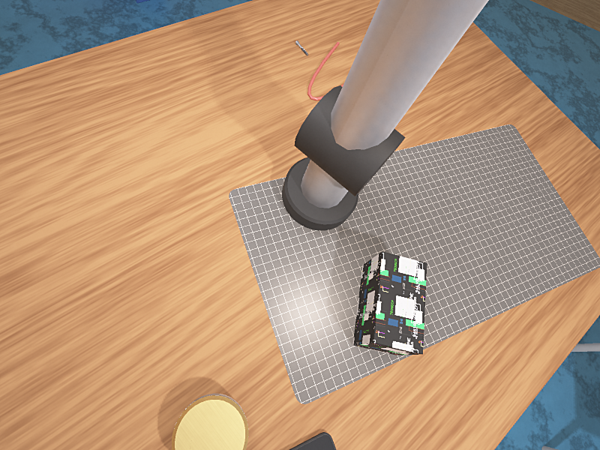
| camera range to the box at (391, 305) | 44.2 cm. |
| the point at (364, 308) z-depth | 47.7 cm. |
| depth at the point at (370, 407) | 46.3 cm. |
